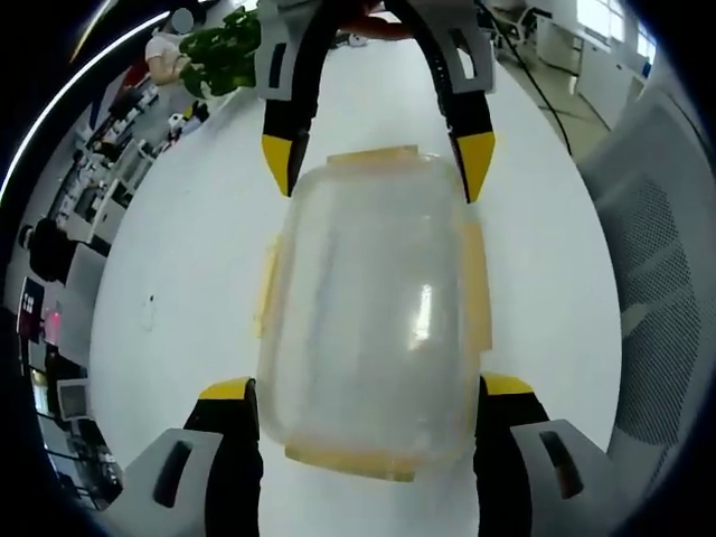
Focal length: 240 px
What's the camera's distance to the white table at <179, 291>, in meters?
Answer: Around 0.249 meters
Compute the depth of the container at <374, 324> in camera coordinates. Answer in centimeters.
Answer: Around 20.4 centimeters
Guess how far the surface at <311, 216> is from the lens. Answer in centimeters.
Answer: Around 24.2 centimeters
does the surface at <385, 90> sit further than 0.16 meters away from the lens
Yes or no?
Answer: Yes
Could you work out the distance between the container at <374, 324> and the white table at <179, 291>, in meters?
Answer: Around 0.262 meters
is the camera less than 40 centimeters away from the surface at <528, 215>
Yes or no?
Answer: Yes
